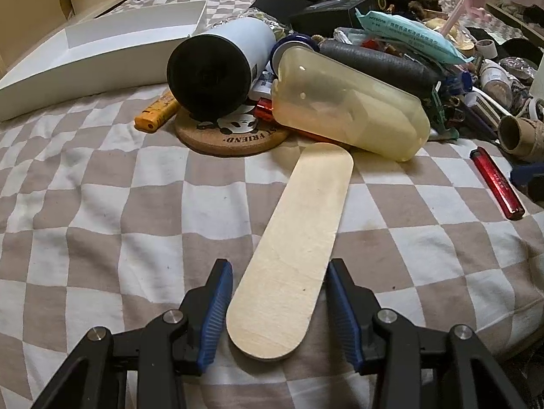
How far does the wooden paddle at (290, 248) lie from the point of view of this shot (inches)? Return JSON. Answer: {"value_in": 4.7}
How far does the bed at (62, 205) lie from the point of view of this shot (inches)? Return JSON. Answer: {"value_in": 5.3}
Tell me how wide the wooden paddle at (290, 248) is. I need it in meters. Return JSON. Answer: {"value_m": 0.033}
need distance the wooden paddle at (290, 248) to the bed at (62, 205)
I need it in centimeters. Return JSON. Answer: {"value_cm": 15.2}
